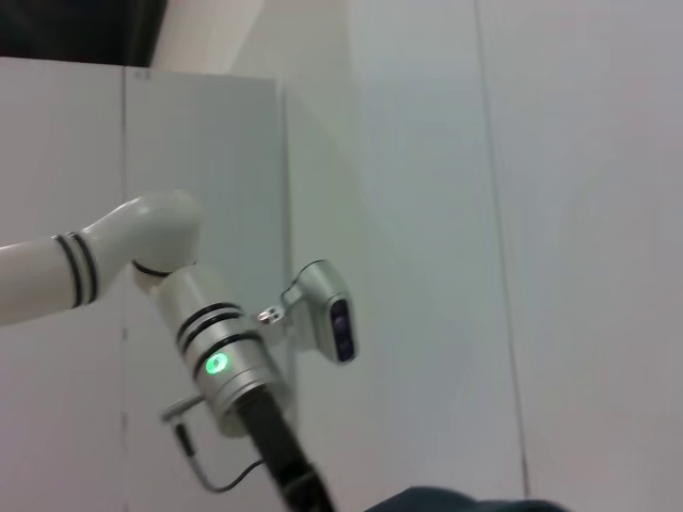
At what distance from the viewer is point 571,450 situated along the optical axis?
2.241 feet

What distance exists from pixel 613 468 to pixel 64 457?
114.4 centimetres

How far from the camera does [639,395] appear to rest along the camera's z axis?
23.88 inches

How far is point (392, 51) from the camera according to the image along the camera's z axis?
1.04m

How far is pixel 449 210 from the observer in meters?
0.89

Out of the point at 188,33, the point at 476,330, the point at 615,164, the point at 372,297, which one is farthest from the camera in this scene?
the point at 188,33

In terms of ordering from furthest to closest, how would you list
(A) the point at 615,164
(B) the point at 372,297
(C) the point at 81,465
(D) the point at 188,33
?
1. (D) the point at 188,33
2. (C) the point at 81,465
3. (B) the point at 372,297
4. (A) the point at 615,164

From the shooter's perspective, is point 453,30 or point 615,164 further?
point 453,30

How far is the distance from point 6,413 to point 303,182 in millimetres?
794

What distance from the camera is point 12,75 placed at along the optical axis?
1.50m

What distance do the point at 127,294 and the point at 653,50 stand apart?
1.20 meters

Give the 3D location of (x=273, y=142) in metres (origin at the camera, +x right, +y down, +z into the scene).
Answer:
(-0.188, -0.294, 1.625)

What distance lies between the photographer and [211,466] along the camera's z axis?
143.9cm

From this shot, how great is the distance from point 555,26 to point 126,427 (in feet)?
3.86

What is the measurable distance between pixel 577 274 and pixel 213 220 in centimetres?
104.4

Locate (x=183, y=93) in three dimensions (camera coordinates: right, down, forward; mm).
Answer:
(-406, -408, 1596)

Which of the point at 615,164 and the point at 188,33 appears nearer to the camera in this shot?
the point at 615,164

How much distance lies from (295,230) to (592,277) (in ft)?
3.16

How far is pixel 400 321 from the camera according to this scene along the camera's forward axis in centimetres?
101.8

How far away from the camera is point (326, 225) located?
134.0 cm

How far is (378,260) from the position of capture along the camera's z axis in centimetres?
109.4

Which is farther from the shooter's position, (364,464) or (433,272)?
(364,464)

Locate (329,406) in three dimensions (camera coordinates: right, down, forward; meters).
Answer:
(-0.039, 0.300, 1.311)
